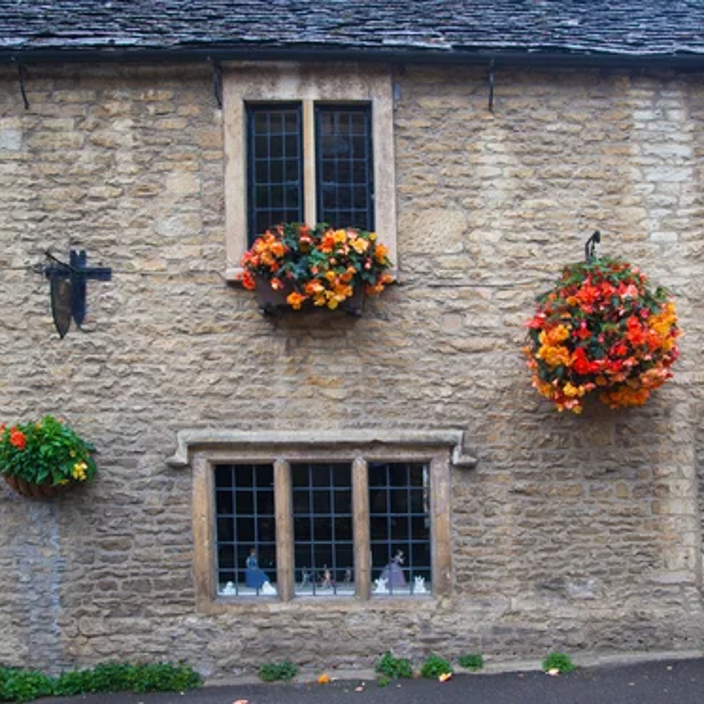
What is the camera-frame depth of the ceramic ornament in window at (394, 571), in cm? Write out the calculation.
Edges: (396, 549), (400, 591)
True span across the line of sight ~ 37.4 cm
Span in the image = sqrt((400 - 396)**2 + (591 - 549)**2) = 42 px
Focal length ~ 760 px
Depth = focal length * true span / span in the image = 760 * 37.4 / 42 = 676.8 cm
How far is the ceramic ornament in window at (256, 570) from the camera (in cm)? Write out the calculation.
Edges: (255, 547), (254, 591)
True span across the line of sight ~ 39.0 cm
Span in the image = sqrt((255 - 254)**2 + (591 - 547)**2) = 44 px
Depth = focal length * true span / span in the image = 760 * 39.0 / 44 = 673.6 cm
